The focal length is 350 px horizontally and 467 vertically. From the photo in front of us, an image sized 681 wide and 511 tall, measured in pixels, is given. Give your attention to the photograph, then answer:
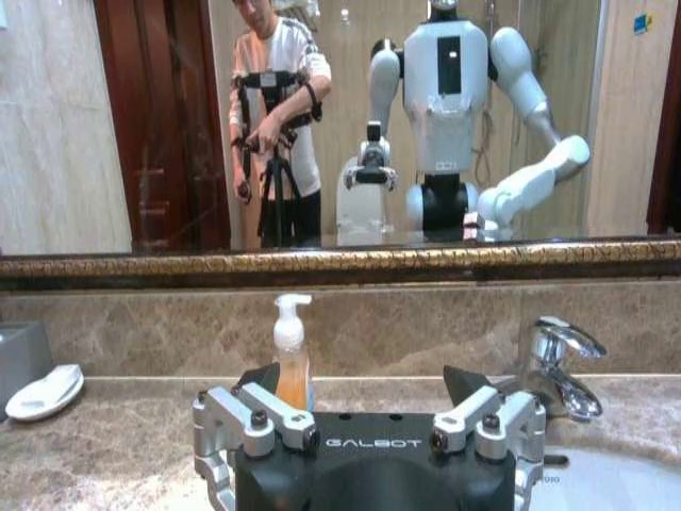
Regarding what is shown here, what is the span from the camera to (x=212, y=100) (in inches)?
66.70

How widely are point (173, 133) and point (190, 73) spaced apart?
23.1cm

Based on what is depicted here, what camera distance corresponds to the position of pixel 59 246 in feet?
2.79

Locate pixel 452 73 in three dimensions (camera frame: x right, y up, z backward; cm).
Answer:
(32.6, 41.3, -102.8)

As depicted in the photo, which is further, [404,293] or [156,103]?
[156,103]

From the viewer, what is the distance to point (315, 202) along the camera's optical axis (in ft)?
5.04

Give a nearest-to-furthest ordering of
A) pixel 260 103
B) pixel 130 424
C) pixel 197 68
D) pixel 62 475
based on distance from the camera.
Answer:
pixel 62 475
pixel 130 424
pixel 260 103
pixel 197 68

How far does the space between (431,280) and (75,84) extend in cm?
100.8

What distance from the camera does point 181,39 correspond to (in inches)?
64.38

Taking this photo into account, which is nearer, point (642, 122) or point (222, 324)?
point (222, 324)

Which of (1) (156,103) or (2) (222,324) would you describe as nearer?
(2) (222,324)

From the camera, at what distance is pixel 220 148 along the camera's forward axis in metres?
1.74

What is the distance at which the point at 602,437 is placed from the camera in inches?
16.56

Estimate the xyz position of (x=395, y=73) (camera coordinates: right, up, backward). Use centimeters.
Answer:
(16.2, 43.5, -108.2)

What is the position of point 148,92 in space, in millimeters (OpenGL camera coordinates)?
(-919, 591, -1630)

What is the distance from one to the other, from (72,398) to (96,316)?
0.318 ft

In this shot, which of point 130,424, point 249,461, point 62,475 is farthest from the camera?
point 130,424

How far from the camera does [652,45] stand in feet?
5.00

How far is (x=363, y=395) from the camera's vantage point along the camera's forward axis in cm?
50.9

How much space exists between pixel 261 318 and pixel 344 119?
6.794 ft

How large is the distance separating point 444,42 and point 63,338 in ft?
3.52

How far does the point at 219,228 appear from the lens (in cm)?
181.4

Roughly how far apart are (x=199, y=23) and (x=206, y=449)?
184.3 centimetres
